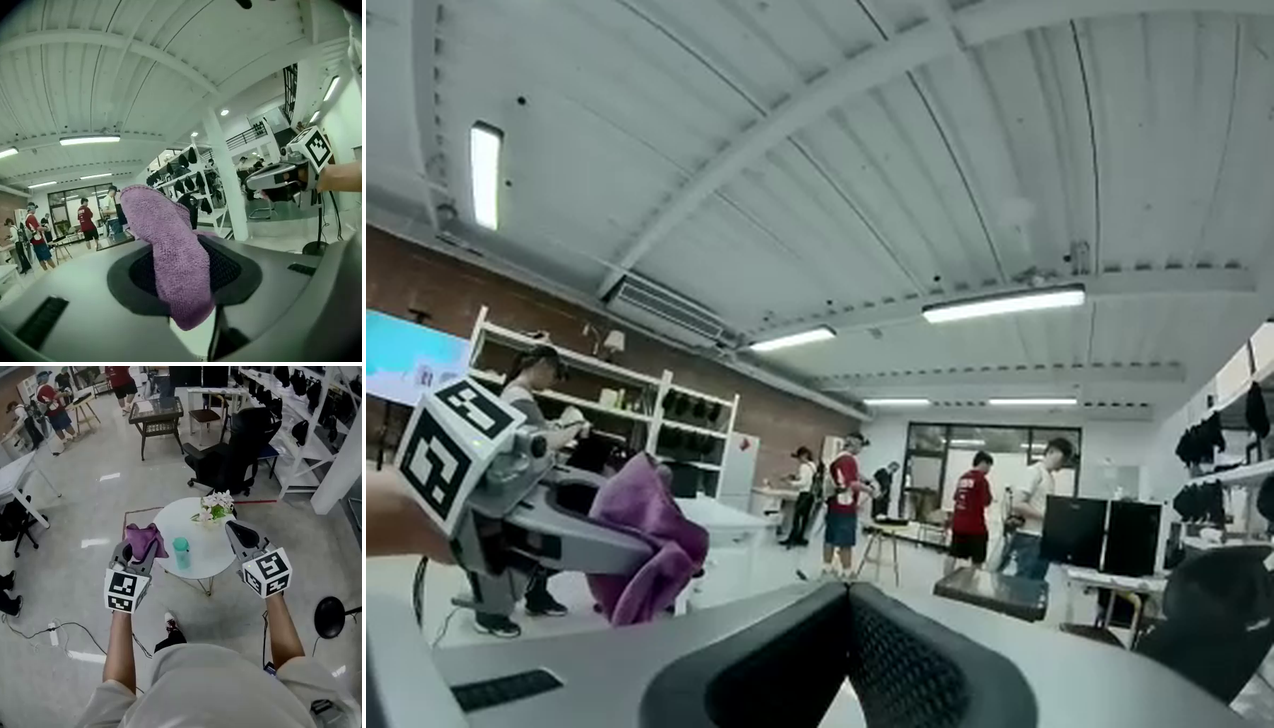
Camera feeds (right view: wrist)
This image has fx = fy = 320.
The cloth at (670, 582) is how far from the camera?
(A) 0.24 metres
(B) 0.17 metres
B

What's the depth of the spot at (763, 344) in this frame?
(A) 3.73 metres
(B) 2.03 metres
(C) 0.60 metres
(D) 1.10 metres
A

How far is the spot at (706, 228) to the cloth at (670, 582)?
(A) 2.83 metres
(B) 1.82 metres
A

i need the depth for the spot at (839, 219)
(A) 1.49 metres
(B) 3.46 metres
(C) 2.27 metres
C

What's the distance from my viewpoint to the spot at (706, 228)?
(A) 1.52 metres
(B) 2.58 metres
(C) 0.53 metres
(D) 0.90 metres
B

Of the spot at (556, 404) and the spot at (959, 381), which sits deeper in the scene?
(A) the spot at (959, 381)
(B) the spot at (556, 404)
A

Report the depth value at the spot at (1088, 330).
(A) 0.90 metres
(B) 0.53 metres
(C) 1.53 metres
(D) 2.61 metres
D

